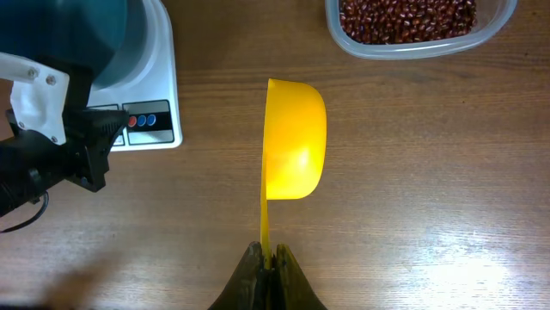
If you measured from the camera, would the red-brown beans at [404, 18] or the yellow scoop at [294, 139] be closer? The yellow scoop
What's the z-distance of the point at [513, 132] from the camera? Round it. 31 centimeters
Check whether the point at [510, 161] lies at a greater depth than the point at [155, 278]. No
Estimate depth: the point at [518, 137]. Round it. 31 centimeters
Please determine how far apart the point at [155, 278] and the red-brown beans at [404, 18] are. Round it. 46 centimeters
